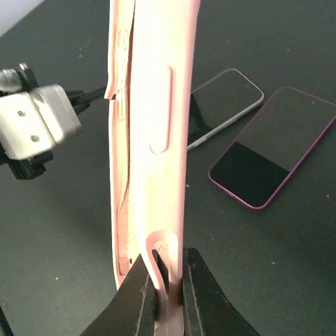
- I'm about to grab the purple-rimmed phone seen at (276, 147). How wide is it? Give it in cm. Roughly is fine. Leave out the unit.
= 7
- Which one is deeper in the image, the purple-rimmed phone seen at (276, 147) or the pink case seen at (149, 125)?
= purple-rimmed phone
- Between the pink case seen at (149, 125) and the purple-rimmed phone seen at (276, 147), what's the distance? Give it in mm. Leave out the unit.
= 262
